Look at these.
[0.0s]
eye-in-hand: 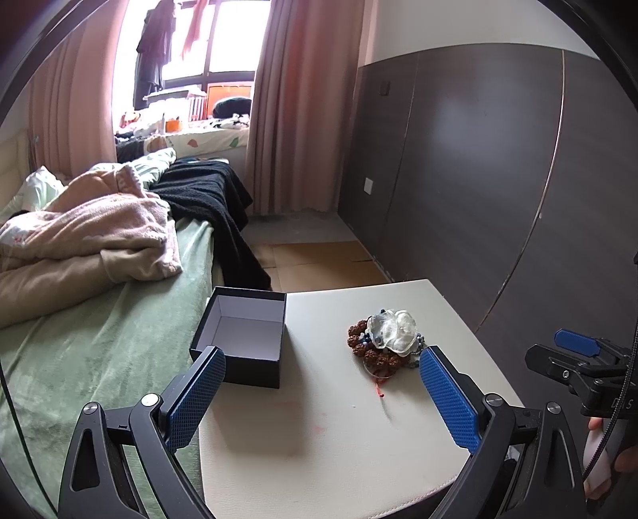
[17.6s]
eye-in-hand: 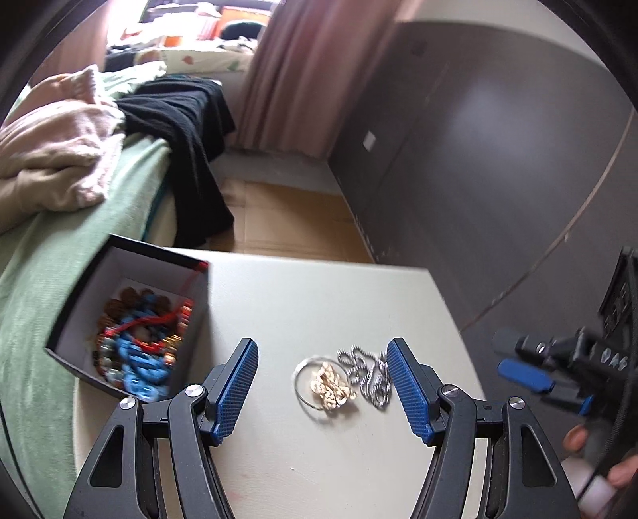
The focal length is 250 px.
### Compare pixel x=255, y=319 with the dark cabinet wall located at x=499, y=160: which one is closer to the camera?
Pixel x=255, y=319.

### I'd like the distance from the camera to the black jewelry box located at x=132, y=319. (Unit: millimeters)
Around 145 mm.

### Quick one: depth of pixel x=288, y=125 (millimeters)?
Around 1265 mm.

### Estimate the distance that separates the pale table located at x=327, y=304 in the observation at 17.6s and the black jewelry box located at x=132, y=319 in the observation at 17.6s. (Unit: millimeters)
Around 192 mm.

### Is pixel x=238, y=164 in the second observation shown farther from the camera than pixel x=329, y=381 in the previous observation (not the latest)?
Yes.

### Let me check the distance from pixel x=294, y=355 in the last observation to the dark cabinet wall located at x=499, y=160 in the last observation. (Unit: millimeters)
Around 731 mm.

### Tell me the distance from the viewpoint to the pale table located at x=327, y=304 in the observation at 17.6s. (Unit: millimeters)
Around 263 mm.

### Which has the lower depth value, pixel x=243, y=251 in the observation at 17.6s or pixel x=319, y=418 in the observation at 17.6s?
Pixel x=319, y=418 in the observation at 17.6s.

